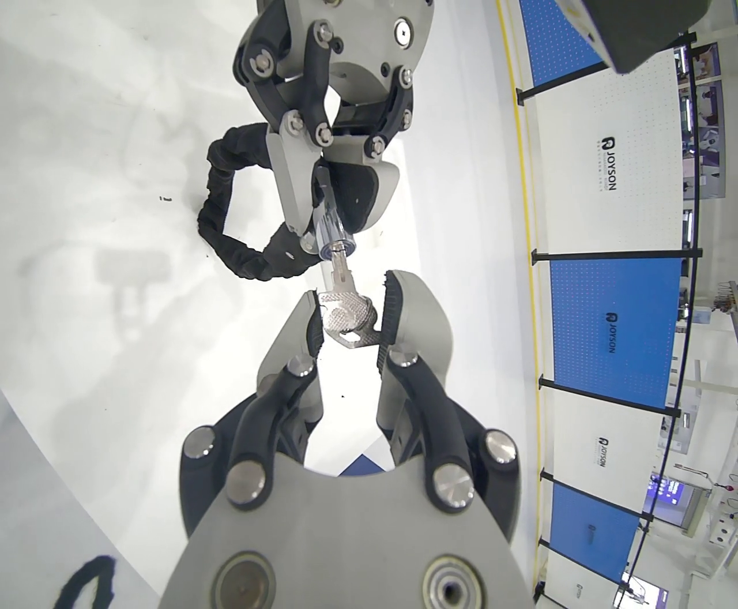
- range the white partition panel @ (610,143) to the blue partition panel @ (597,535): 462.7 cm
